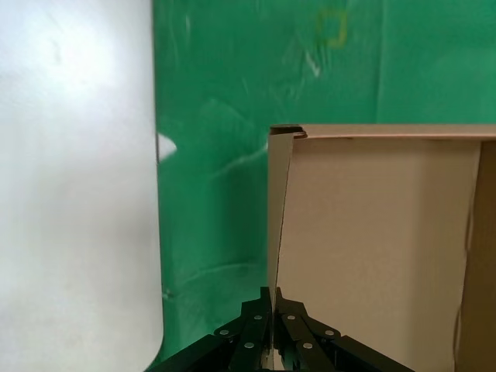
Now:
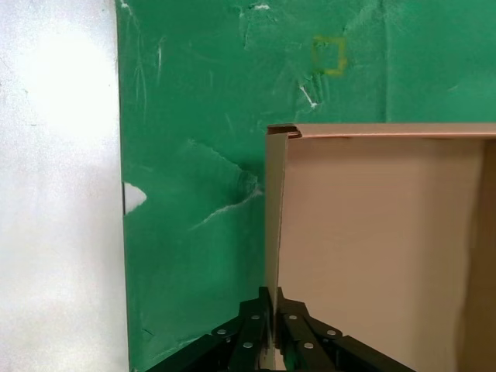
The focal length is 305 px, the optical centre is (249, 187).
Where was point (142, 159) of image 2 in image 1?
[173, 114]
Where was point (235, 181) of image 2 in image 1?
[250, 137]
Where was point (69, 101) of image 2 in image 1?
[113, 61]
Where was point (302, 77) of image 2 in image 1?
[308, 46]
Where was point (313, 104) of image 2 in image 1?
[316, 71]
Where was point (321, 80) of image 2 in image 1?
[324, 50]
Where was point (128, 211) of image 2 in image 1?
[161, 159]
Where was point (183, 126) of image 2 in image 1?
[207, 87]
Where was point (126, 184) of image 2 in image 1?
[160, 135]
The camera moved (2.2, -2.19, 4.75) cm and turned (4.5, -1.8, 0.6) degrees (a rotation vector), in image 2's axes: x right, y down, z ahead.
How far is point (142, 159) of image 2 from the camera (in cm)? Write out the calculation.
Same point in image 1: (173, 114)
Lens distortion: small
Corrected for the turn = (173, 114) rotated by (-4.5, 1.8, -0.6) degrees = (184, 140)
Shift in x = 184 - 142 = 42 px
Pixels from centre = 184 - 249 = -65 px
Depth = (focal length * move right - pixels from centre * move ahead) / shift = (305 * 2.2 - (-65) * 4.75) / 42 = (671 - (-308.75)) / 42 = 979.75 / 42 = 23.3 cm
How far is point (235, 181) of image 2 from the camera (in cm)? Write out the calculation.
Same point in image 1: (250, 137)
Lens distortion: small
Corrected for the turn = (250, 137) rotated by (-4.5, 1.8, -0.6) degrees = (259, 161)
Shift in x = 259 - 235 = 24 px
Pixels from centre = 259 - 249 = 10 px
Depth = (focal length * move right - pixels from centre * move ahead) / shift = (305 * 2.2 - 10 * 4.75) / 24 = (671 - 47.5) / 24 = 623.5 / 24 = 26.0 cm
